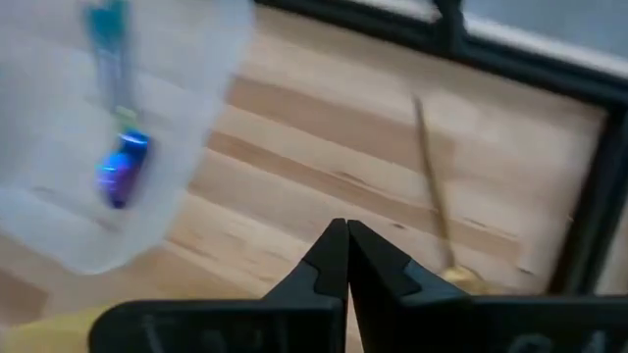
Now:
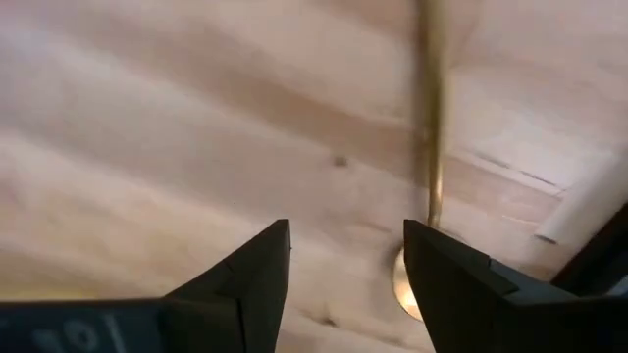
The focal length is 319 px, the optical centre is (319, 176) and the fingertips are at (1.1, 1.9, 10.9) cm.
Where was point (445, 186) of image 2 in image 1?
[455, 237]
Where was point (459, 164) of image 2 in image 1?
[457, 223]
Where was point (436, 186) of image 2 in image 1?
[450, 238]
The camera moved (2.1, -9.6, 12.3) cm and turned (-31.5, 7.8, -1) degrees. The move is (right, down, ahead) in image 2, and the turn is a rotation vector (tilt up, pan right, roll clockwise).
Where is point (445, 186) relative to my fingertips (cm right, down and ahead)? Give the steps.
Same point in image 1: (455, 237)
Lens distortion: small
With the camera's turn undone = (455, 237) rotated by (31.5, -7.8, 1) degrees = (411, 59)
Disparity in y = 59 - 186 = -127 px
Pixels from centre = 59 - 176 = -117 px
Depth = (focal length * move down - pixels from centre * move ahead) / disparity = (319 * (-9.6) - (-117) * 12.3) / (-127) = (-3062.4 - (-1439.1)) / (-127) = -1623.3 / (-127) = 12.8 cm
Right of the camera = (x - centre x) * depth / focal length = (445 - 319) * 12.8 / 319 = 5.1 cm
Down from the camera = (y - centre y) * depth / focal length = (186 - 176) * 12.8 / 319 = 0.4 cm
From the fingertips = (right, down, depth) - fingertips = (5.1, 0.4, 12.8) - (1.1, 1.9, 10.9) = (4.0, -1.5, 1.9) cm
If I closed now, would that point be between the fingertips? no
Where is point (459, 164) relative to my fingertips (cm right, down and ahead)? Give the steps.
Same point in image 1: (457, 223)
Lens distortion: small
With the camera's turn undone = (457, 223) rotated by (31.5, -7.8, 1) degrees = (416, 44)
Disparity in y = 44 - 164 = -120 px
Pixels from centre = 44 - 176 = -132 px
Depth = (focal length * move down - pixels from centre * move ahead) / disparity = (319 * (-9.6) - (-132) * 12.3) / (-120) = (-3062.4 - (-1623.6)) / (-120) = -1438.8 / (-120) = 12.0 cm
Right of the camera = (x - centre x) * depth / focal length = (459 - 319) * 12.0 / 319 = 5.3 cm
Down from the camera = (y - centre y) * depth / focal length = (164 - 176) * 12.0 / 319 = -0.5 cm
From the fingertips = (right, down, depth) - fingertips = (5.3, -0.5, 12.0) - (1.1, 1.9, 10.9) = (4.2, -2.4, 1.1) cm
If I closed now, would that point be between the fingertips? no
